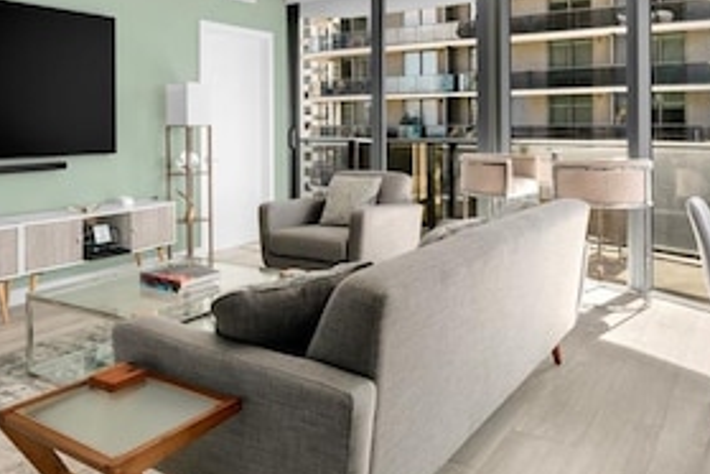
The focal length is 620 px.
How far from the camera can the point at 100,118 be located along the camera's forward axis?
14.8ft

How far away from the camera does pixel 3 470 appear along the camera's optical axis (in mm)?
2328

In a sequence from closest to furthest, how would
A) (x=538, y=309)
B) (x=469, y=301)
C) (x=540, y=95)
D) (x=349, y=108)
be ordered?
(x=469, y=301), (x=538, y=309), (x=540, y=95), (x=349, y=108)

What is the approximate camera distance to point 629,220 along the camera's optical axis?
14.3 feet

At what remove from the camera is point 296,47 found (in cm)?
617

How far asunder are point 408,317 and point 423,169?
4.23 m

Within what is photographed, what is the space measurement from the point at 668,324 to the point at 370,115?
3134 millimetres

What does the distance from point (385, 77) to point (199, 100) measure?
1.78m

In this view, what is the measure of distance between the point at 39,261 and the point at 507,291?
298cm

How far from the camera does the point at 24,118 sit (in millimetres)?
4050

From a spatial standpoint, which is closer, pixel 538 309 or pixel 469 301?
pixel 469 301

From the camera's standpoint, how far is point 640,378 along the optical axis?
3028 mm

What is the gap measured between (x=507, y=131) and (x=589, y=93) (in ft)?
2.38

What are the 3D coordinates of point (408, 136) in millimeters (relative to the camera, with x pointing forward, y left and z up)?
(5682, -496, 973)

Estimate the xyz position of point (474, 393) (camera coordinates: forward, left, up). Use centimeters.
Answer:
(215, -39, -48)

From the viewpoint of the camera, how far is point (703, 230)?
2.64m

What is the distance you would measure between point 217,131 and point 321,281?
421cm

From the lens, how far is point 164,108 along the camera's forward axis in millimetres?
5038

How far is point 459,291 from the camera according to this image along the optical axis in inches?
73.9

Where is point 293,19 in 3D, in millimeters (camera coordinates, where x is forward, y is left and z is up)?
(6121, 625, 2265)

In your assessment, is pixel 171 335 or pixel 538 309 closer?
pixel 171 335

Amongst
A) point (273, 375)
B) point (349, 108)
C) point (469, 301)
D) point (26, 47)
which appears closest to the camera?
point (273, 375)

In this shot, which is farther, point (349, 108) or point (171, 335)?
point (349, 108)
